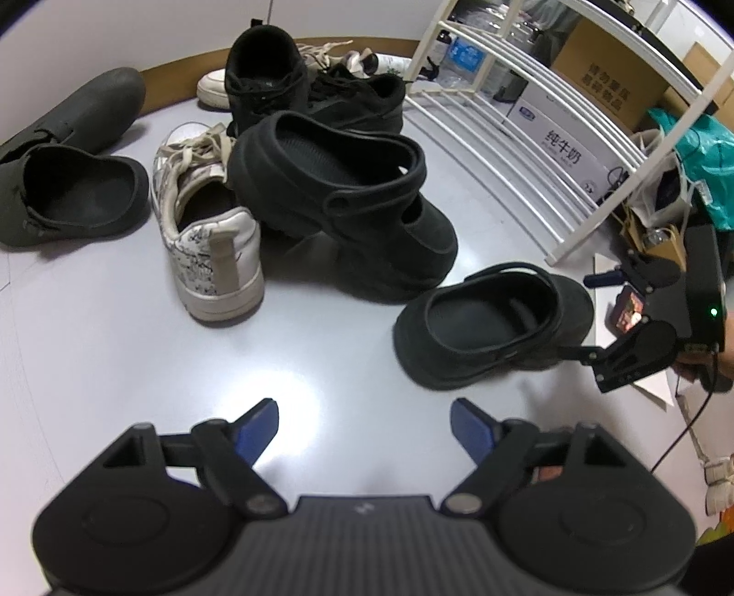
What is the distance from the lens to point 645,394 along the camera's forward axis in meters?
0.434

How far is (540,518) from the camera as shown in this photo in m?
0.050

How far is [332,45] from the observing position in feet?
1.402

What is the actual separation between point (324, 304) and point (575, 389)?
347mm

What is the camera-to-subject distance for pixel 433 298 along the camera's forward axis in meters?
0.310

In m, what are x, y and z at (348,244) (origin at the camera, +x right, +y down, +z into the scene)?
(-0.015, -0.070, 0.304)

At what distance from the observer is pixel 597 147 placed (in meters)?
0.531

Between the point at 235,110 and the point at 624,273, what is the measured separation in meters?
0.455

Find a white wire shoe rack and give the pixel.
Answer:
(542, 138)

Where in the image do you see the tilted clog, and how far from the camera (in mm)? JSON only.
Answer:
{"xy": [340, 188], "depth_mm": 251}

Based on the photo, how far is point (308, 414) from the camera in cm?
29.7

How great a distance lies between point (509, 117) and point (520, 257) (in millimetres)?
421

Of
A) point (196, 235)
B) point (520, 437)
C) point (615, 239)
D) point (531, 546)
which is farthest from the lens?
point (615, 239)

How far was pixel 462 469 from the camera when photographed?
30.8 cm

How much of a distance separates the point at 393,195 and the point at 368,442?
219 millimetres

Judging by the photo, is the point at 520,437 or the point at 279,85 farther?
the point at 279,85

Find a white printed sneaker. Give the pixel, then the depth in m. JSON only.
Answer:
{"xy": [211, 239], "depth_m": 0.234}

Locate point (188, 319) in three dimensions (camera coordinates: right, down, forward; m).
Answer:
(-0.175, -0.002, 0.303)

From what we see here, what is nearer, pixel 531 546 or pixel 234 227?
pixel 531 546

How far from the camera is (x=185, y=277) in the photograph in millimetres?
260
